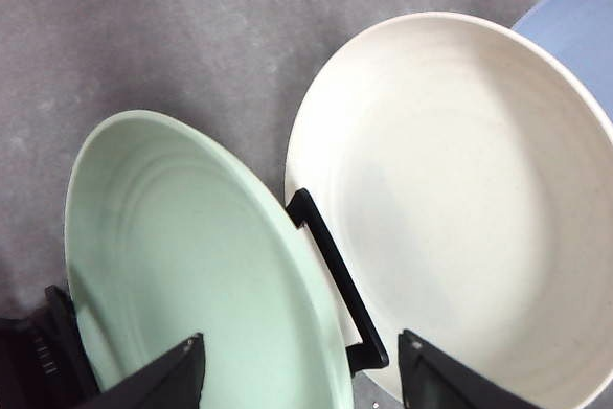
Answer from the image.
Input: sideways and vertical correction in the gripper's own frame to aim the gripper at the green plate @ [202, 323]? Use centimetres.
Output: 4.8 cm to the left; 4.0 cm down.
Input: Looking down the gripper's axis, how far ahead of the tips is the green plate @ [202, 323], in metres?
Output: 0.085 m.
